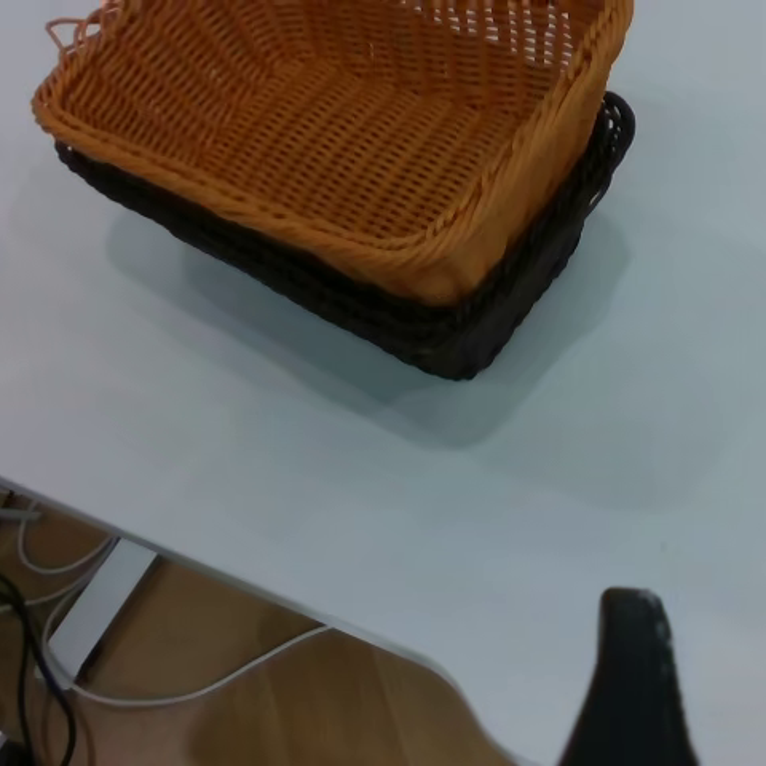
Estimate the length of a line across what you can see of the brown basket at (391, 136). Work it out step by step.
Physical size ≈ 27.0 cm
Edges: (83, 152), (581, 152)
Apparent size = 581 - 83 = 498 px
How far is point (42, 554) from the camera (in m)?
1.412
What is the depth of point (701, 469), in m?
0.523
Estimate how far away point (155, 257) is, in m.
0.617
